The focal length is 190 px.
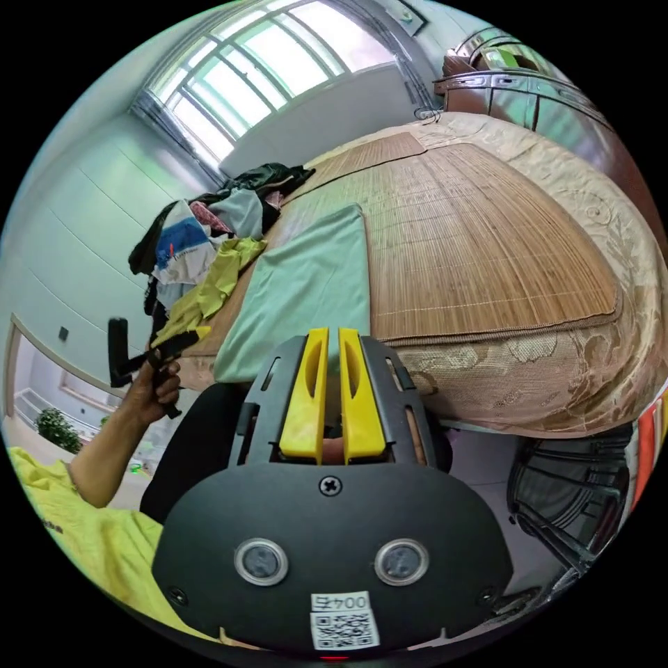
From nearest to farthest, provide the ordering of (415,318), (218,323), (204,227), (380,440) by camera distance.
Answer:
(380,440)
(415,318)
(218,323)
(204,227)

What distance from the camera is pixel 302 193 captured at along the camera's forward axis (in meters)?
0.776

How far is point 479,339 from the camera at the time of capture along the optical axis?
0.604 feet

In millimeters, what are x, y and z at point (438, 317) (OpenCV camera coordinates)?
(133, -27, 221)

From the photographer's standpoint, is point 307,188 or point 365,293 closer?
point 365,293

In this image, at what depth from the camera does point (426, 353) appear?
21.2cm

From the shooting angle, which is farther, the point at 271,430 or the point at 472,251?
the point at 472,251

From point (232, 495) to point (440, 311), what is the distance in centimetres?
25.9

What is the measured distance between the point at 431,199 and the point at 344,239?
9.10 inches

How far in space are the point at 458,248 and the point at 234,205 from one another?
0.910 meters

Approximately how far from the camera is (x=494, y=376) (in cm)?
16.9

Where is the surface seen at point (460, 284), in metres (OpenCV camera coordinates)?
(0.175, -0.074, 0.226)

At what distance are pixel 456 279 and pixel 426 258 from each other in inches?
2.52

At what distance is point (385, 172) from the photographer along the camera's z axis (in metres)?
0.512

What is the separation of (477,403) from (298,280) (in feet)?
1.221

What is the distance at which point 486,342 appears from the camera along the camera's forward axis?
179mm

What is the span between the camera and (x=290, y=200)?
794 mm

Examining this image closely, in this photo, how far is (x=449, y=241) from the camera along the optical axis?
0.268 metres

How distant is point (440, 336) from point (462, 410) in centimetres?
10.8

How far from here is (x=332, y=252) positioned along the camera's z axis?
0.373 meters

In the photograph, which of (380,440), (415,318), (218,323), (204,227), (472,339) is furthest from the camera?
(204,227)

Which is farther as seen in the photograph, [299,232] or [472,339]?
[299,232]

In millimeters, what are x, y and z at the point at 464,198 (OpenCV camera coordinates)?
(284, -301, 294)
